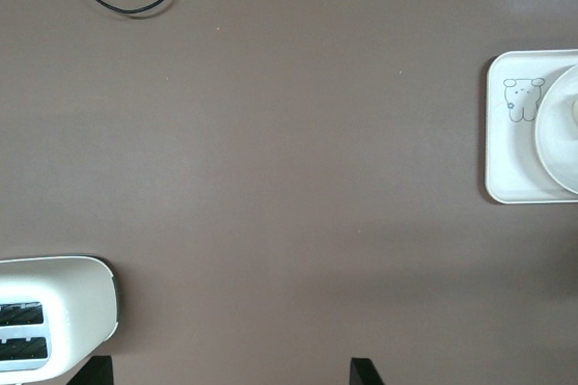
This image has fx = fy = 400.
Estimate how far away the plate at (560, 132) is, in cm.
57.8
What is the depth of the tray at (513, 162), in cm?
58.5
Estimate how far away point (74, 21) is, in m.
0.586
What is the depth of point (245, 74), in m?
0.591
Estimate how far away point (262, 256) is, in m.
0.611
